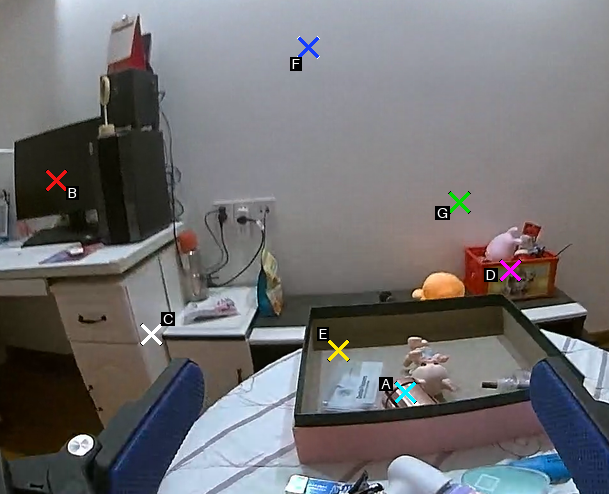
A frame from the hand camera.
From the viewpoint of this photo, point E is 0.52 meters away.
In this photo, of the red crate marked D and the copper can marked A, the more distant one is the red crate.
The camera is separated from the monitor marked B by 1.37 meters.
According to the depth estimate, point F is 1.34 meters from the camera.
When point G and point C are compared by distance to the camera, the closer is point C.
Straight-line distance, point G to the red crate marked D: 0.34 meters.
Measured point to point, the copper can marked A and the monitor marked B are 1.57 meters apart.
